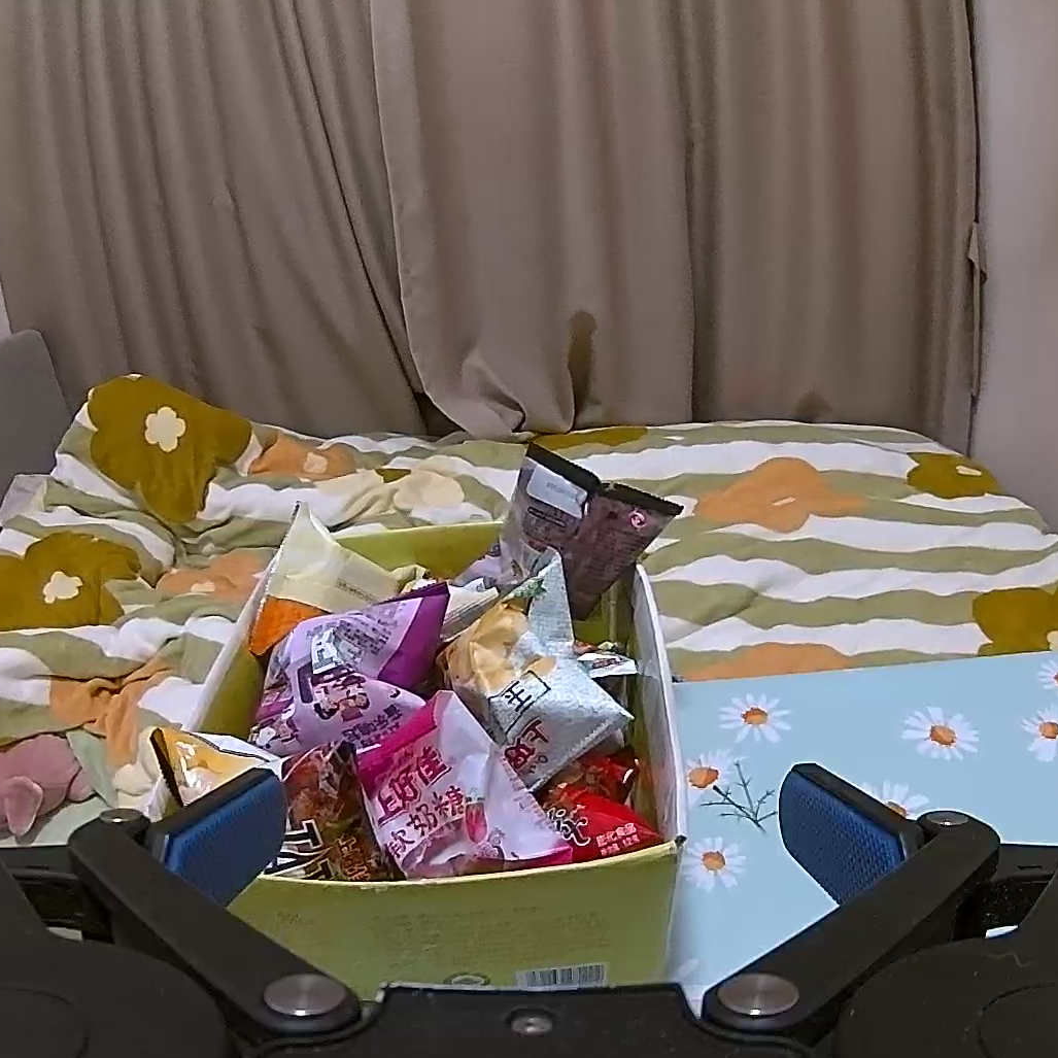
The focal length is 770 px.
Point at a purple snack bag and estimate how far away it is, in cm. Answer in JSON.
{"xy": [340, 676], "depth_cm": 37.2}
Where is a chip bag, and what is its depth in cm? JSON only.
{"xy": [449, 807], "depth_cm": 32.4}
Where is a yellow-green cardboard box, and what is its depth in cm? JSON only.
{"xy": [564, 927], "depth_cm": 31.2}
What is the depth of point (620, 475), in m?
1.28
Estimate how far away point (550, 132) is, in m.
1.24
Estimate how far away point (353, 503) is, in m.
1.22
